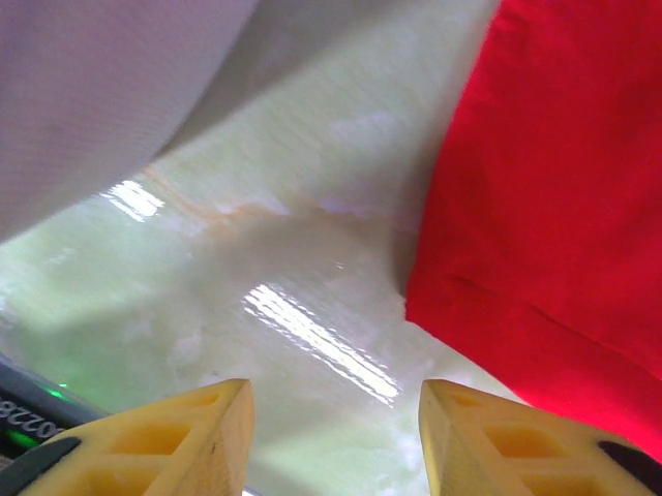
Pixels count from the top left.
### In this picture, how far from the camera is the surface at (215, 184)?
Depth: 0.112 metres.

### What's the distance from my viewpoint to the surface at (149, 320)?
That's 0.123 metres.

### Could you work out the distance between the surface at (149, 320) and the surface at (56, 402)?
Around 0.043 metres, point to point.

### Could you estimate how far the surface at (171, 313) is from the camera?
I'd estimate 0.123 metres.

